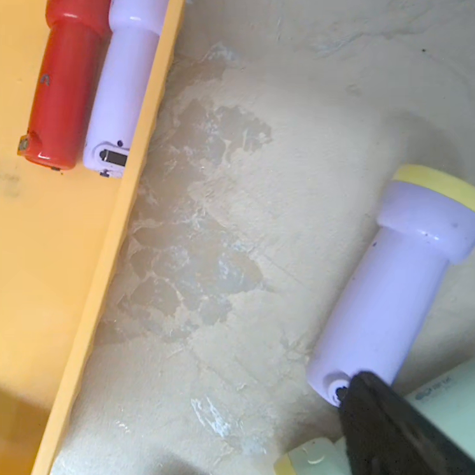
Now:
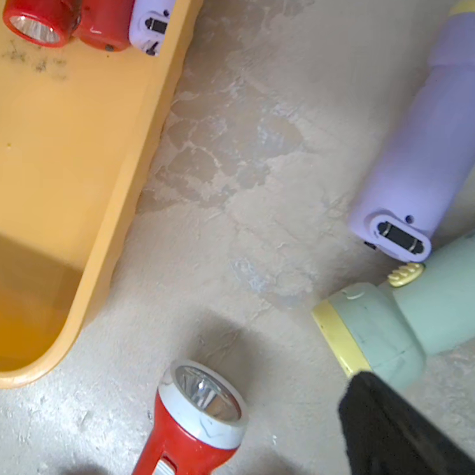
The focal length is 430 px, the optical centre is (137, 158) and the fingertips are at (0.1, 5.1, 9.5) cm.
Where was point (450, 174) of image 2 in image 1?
[400, 339]
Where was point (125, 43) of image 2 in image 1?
[78, 169]
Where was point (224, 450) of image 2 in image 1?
out of view
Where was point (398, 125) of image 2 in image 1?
[351, 275]
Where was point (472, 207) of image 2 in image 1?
[421, 355]
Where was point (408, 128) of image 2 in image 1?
[360, 287]
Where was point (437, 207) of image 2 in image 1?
[390, 370]
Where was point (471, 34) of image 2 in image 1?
[415, 205]
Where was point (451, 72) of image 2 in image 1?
[398, 237]
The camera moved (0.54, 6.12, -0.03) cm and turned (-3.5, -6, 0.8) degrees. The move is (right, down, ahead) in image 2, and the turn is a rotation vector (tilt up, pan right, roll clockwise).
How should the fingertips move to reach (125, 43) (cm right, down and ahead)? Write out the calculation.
In image 1: (78, 169)
Lens distortion: small, but non-square pixels can throw off triangulation
Depth ≈ 29.0 cm
Right of the camera ≈ -0.8 cm
Down from the camera ≈ -7.2 cm
From the fingertips = (right, down, depth) - fingertips = (-0.8, -7.2, 29.0) - (0.1, 5.1, 9.5) = (-0.9, -12.3, 19.5) cm
Between the fingers? no
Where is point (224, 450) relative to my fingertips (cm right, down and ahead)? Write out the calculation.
In image 1: out of view, so can't triangulate
Depth ≈ 21.2 cm
Right of the camera ≈ 4.3 cm
Down from the camera ≈ 13.4 cm
From the fingertips = (right, down, depth) - fingertips = (4.3, 13.4, 21.2) - (0.1, 5.1, 9.5) = (4.2, 8.3, 11.7) cm
Between the fingers? no
